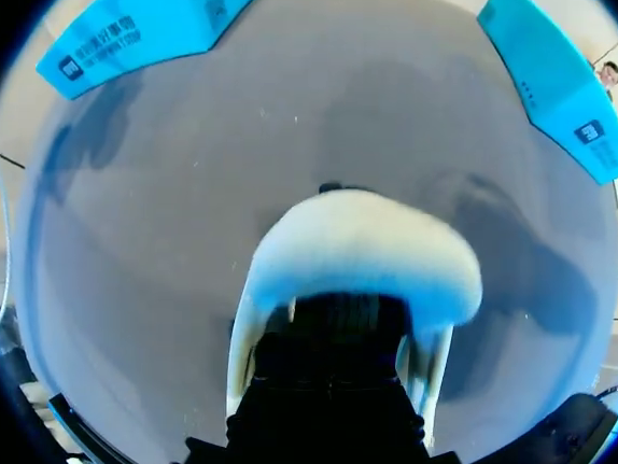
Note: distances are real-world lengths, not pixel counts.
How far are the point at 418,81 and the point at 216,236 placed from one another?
0.224 meters

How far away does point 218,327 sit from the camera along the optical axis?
5.54 inches

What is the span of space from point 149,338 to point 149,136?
17.7cm

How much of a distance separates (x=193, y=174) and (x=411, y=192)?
0.538 ft

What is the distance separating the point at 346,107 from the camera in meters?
0.160

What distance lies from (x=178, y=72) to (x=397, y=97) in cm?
22.7

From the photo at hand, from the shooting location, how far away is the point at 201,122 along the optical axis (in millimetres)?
159

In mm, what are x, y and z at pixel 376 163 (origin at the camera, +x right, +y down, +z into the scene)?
(48, -50, 154)

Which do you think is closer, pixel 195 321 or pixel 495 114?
pixel 195 321

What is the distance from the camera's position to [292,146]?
0.155 m

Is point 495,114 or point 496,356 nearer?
point 496,356

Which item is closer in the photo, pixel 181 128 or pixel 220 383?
pixel 220 383

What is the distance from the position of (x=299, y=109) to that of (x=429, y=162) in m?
0.110

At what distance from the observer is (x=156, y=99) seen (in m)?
0.164

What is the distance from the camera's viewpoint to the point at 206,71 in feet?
0.548

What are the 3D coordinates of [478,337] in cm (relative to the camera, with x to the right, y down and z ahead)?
(14.2, 9.2, 13.8)

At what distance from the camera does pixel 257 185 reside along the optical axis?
0.499ft

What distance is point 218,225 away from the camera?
5.86 inches

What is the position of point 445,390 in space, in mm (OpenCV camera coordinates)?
(113, 138, 133)

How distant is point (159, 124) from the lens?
0.160 meters

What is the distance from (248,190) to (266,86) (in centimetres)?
9.5
